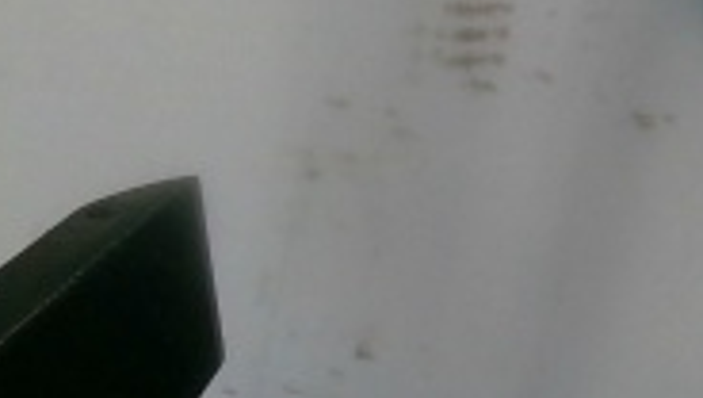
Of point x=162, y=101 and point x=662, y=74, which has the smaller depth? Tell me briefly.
Of point x=662, y=74 and point x=162, y=101, the one nearer the lens is point x=662, y=74.
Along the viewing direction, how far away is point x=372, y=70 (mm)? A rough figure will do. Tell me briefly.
Along the camera's viewing axis, point x=372, y=70 is 354mm out.
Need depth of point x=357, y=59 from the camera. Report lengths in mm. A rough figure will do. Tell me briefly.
In camera coordinates, point x=357, y=59 has a depth of 356mm.
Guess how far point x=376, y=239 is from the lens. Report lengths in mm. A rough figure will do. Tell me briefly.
The range from the camera to point x=376, y=239 is 343mm.
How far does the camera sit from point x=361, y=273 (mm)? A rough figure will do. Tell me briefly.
The camera sees point x=361, y=273 at a depth of 344mm.
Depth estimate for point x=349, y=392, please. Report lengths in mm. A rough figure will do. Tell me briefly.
Point x=349, y=392 has a depth from the camera of 338mm.
